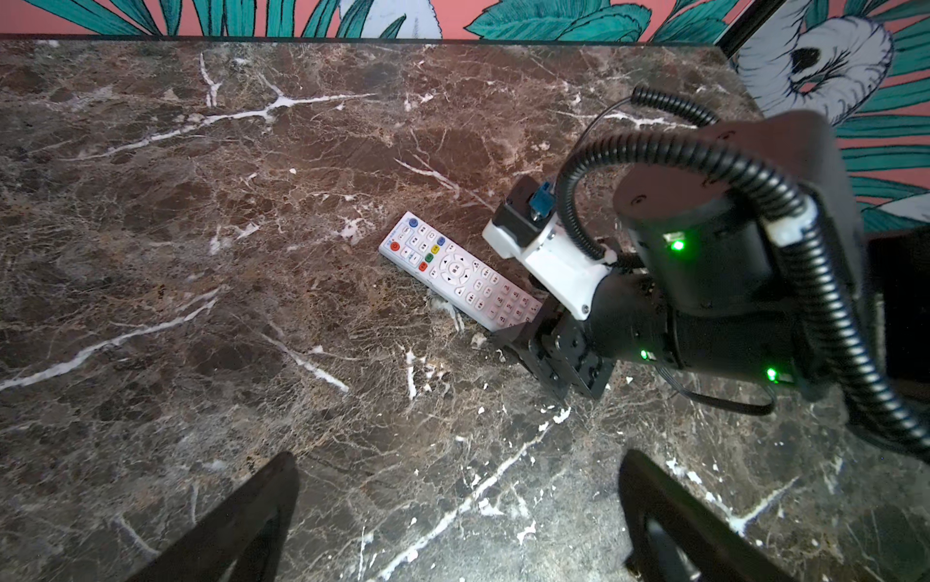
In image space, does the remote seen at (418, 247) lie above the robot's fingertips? Yes.
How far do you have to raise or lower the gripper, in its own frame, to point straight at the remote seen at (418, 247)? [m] 0.025 metres down.
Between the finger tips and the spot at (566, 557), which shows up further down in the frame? The spot at (566, 557).
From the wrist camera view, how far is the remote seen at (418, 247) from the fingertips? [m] About 0.232 metres.
